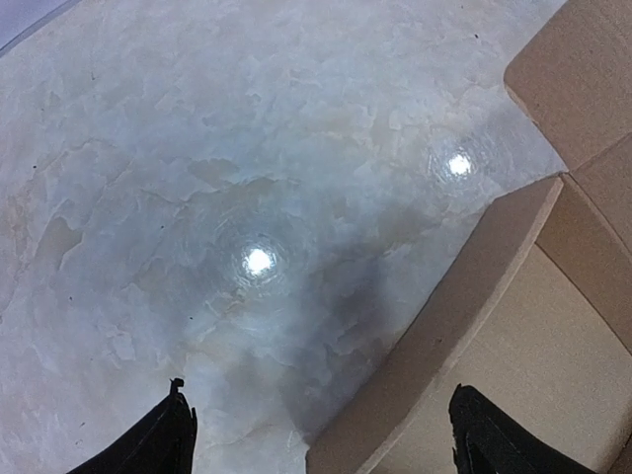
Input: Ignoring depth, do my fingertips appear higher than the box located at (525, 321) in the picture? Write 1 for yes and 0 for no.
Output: 0
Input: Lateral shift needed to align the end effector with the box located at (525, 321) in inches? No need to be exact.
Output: right by 5in
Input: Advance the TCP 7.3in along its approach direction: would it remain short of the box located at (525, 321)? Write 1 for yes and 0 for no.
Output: 0
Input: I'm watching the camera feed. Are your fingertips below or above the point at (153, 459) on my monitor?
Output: above
